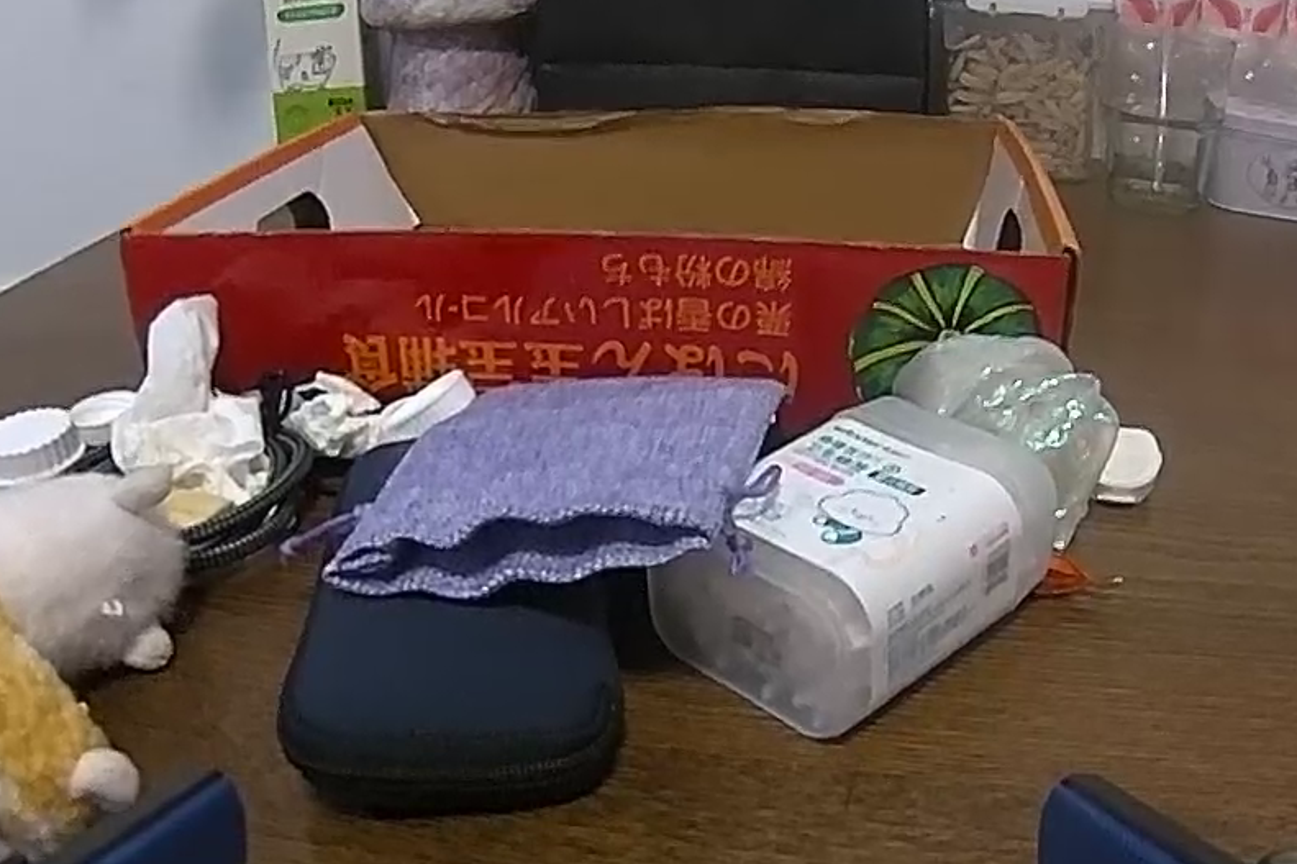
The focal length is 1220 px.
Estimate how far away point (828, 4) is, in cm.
71.8
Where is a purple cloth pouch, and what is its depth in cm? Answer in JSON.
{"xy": [558, 482], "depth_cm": 27.5}
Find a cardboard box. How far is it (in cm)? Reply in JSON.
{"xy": [804, 246], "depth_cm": 36.1}
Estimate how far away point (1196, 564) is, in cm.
32.8
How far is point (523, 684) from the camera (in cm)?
25.0
